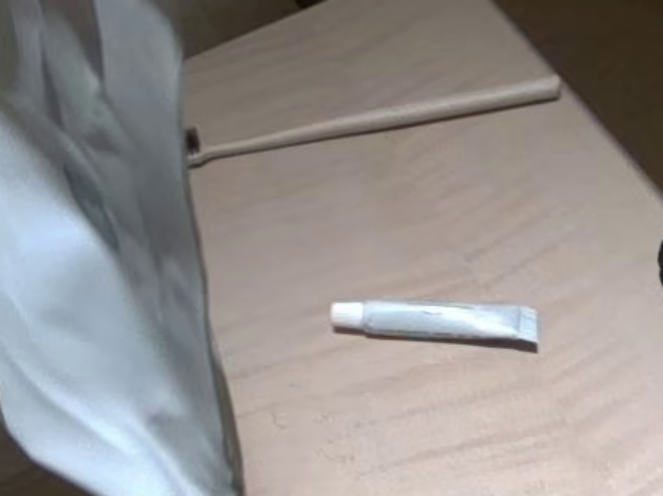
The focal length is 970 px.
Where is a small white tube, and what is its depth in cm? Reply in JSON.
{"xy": [436, 321], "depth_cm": 35.9}
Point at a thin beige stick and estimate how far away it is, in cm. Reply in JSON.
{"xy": [372, 121], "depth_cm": 42.6}
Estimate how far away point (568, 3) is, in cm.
44.4
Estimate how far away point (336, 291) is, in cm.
38.6
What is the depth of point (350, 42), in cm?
46.3
